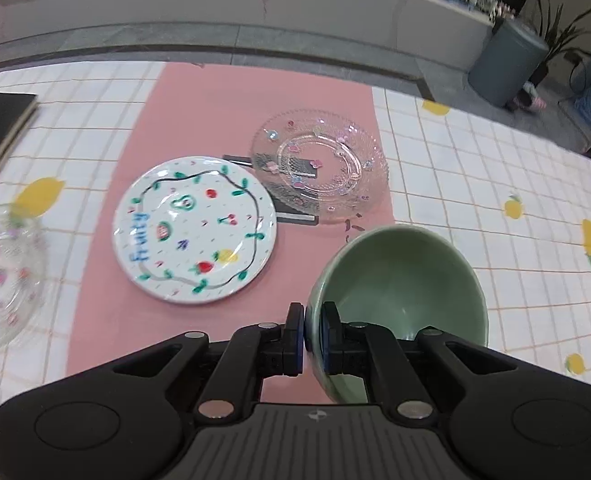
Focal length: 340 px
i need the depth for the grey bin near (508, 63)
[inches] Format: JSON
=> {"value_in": 42.5}
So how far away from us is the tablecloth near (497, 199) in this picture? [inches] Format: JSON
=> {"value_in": 15.3}
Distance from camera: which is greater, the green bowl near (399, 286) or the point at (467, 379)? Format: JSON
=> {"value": "green bowl near (399, 286)"}
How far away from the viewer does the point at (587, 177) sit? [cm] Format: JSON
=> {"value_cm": 48.2}
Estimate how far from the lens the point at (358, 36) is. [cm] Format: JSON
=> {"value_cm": 124.2}
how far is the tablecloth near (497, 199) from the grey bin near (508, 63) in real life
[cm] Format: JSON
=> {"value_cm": 116.3}
